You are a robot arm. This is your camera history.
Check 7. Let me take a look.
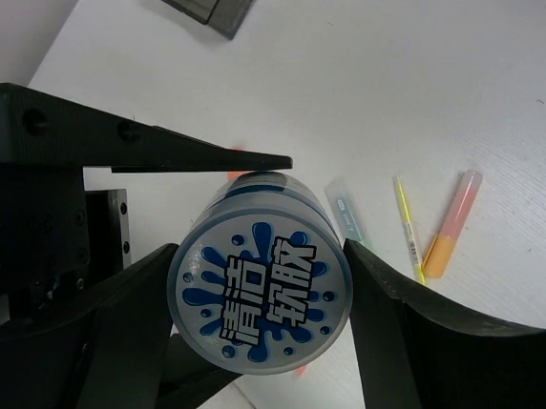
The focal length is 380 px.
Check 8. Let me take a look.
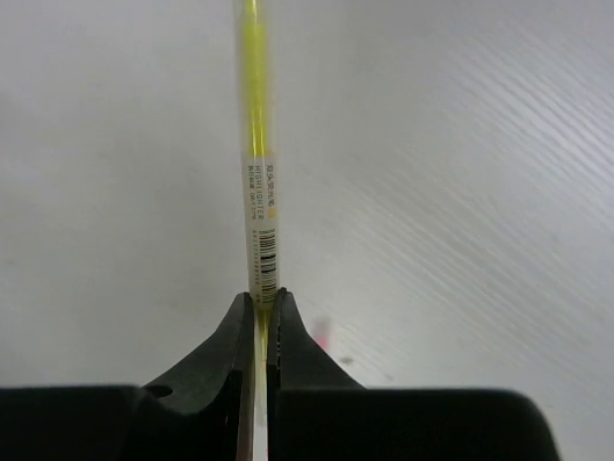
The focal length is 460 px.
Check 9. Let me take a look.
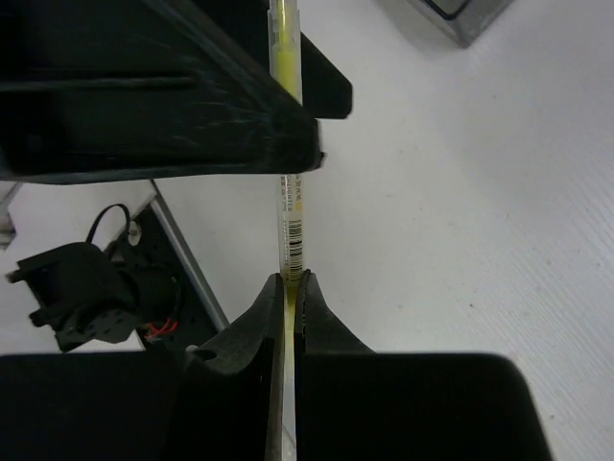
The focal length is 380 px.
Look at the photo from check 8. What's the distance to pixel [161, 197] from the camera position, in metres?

0.257 meters

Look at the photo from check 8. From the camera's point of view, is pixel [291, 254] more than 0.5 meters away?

No

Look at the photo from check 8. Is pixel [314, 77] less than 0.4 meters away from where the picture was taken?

Yes

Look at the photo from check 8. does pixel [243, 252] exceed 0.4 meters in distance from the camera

No

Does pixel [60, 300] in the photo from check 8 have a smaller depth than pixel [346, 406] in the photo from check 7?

Yes

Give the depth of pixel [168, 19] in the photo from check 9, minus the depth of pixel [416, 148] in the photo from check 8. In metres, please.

-0.145 meters

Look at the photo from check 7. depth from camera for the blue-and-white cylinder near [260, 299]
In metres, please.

0.117 meters

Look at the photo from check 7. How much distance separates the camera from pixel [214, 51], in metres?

0.516 meters

